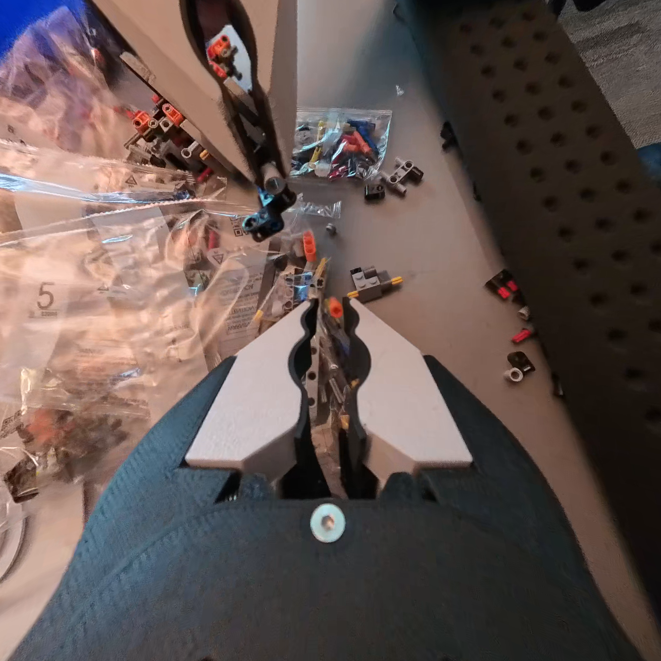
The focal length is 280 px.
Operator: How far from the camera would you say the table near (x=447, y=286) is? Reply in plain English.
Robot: The camera is 7.7 inches from the table near (x=447, y=286).
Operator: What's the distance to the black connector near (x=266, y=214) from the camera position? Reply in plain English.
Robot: Somewhere near 4.6 inches.
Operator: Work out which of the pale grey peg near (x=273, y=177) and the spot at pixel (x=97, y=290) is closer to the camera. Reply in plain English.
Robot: It's the pale grey peg near (x=273, y=177).
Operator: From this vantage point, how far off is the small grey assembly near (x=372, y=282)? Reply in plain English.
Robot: It's roughly 7.4 inches from the lens.
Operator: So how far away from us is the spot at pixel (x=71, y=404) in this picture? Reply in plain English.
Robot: Roughly 7.3 inches from the viewpoint.
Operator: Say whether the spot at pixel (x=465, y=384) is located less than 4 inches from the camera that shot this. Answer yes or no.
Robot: No.
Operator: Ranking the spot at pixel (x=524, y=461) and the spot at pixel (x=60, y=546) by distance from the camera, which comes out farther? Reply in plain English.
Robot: Looks like the spot at pixel (x=60, y=546).
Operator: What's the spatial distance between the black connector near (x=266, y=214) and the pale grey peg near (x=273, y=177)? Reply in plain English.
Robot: About 0.7 inches apart.
